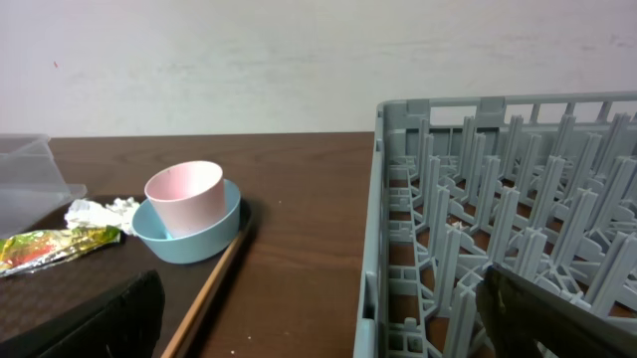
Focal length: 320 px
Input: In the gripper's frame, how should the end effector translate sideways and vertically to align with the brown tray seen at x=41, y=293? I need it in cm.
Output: left by 28.3 centimetres, then down by 17.4 centimetres
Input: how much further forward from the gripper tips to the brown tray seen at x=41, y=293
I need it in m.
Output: 0.175 metres
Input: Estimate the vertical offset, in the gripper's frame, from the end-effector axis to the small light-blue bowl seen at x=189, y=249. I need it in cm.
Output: down by 12.7 centimetres
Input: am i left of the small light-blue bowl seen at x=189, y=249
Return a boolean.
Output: false
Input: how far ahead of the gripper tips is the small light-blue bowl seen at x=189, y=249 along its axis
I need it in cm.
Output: 19.0 centimetres
